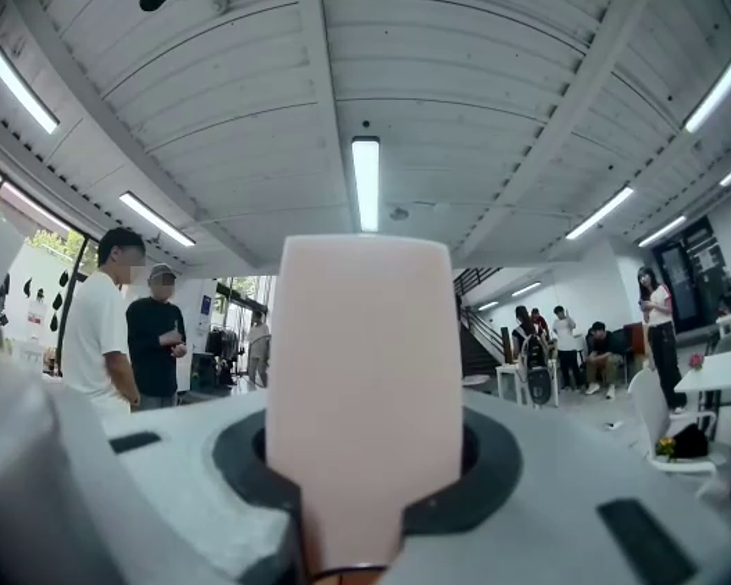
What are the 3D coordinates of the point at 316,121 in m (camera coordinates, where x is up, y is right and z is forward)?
(1.346, -0.394, 1.337)

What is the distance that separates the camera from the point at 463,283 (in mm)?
5936

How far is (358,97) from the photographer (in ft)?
3.860

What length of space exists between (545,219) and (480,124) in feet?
7.202

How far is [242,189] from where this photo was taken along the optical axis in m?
1.991

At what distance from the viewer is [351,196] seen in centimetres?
209.0

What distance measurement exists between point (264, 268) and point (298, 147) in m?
2.645

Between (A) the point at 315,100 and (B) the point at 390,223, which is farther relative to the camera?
(B) the point at 390,223

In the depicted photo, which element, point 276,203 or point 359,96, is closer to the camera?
point 359,96

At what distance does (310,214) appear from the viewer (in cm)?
251.9

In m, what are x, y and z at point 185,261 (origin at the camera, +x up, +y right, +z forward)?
(0.589, -3.731, 3.541)

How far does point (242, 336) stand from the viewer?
557.2 cm

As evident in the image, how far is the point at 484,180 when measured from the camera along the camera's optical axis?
6.417 ft

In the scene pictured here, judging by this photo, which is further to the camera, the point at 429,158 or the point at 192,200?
the point at 192,200

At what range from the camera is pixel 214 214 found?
2341 mm

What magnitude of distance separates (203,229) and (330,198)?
6.205 feet

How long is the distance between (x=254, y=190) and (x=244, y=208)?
0.397 metres

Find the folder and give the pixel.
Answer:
[362, 369]
